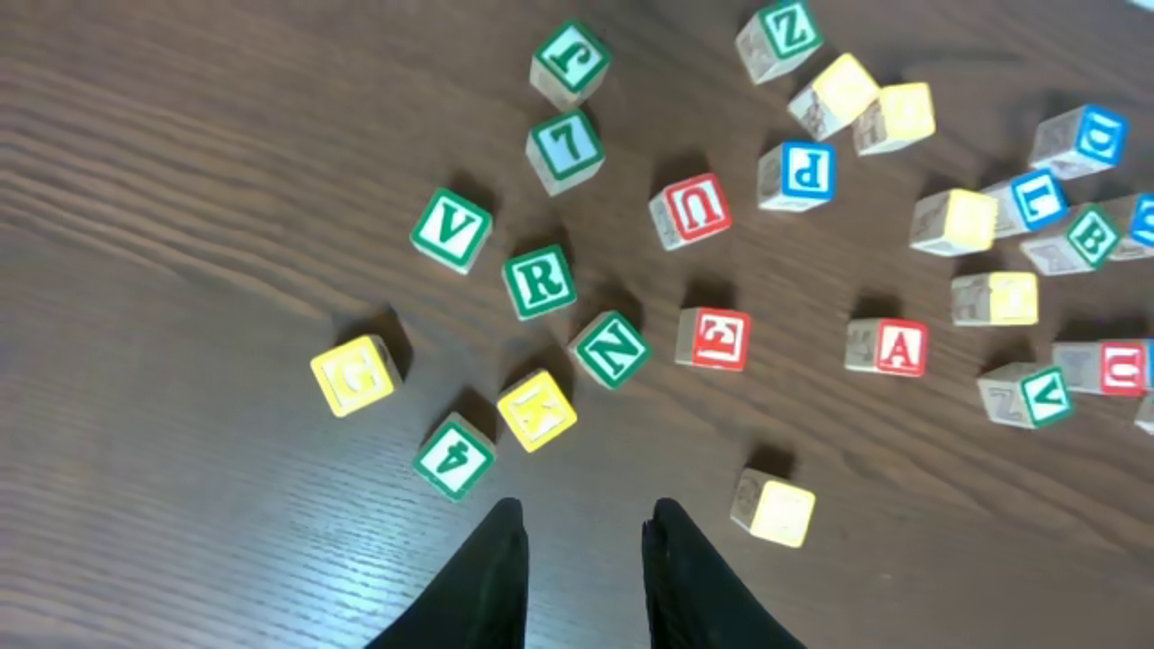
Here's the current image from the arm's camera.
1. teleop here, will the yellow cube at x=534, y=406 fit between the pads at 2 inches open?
yes
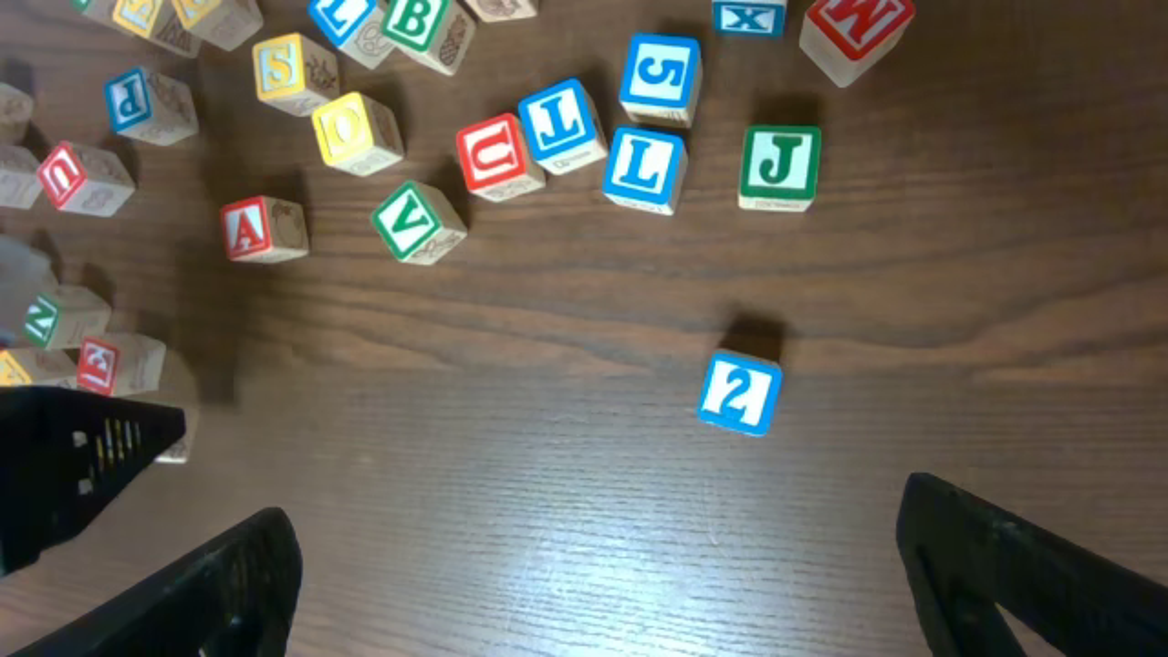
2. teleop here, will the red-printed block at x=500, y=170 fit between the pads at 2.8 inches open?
yes
